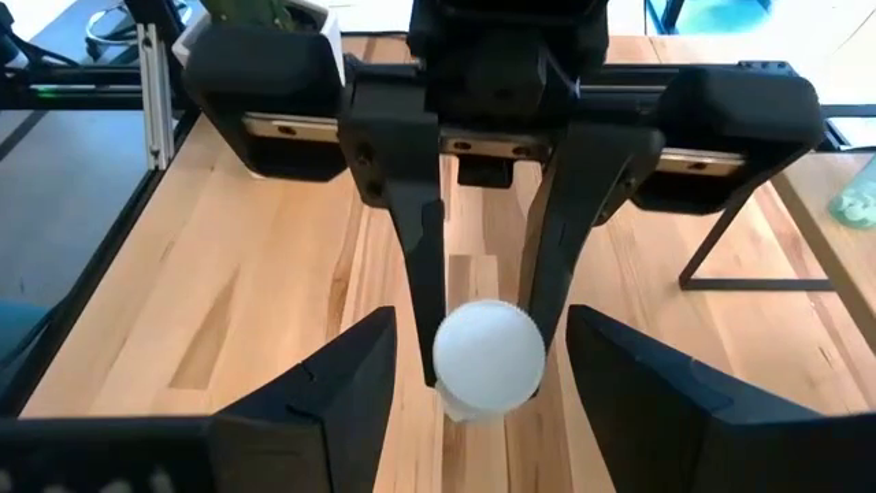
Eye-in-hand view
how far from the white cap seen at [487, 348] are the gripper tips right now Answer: 0.6 centimetres
